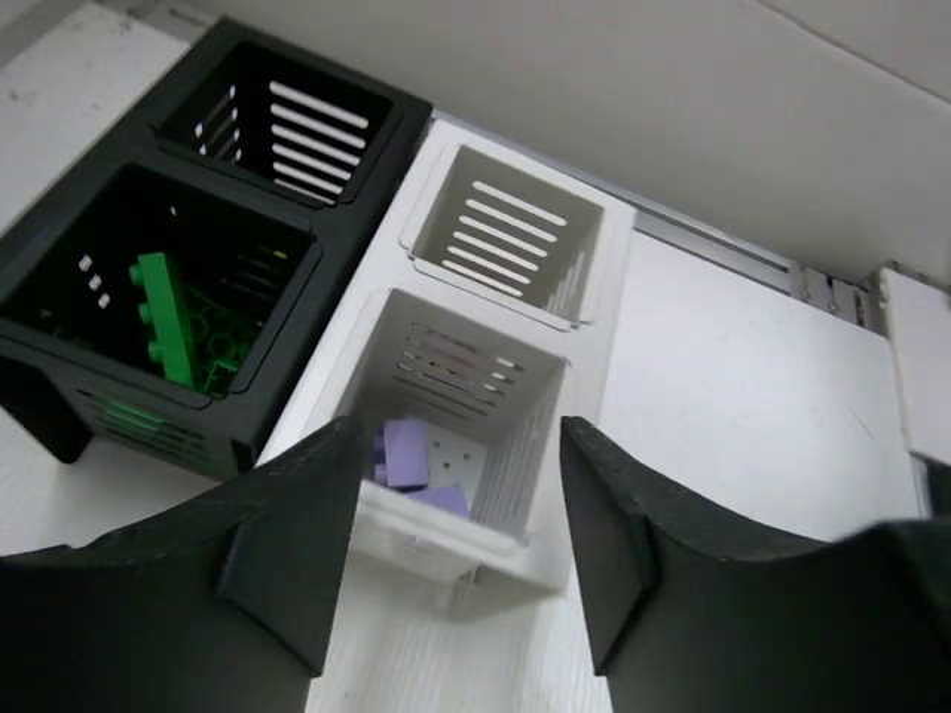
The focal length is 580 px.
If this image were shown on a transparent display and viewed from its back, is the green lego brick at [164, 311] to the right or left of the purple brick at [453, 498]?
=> right
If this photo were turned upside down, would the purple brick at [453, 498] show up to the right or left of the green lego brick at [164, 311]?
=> left
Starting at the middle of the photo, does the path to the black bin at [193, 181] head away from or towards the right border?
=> away from
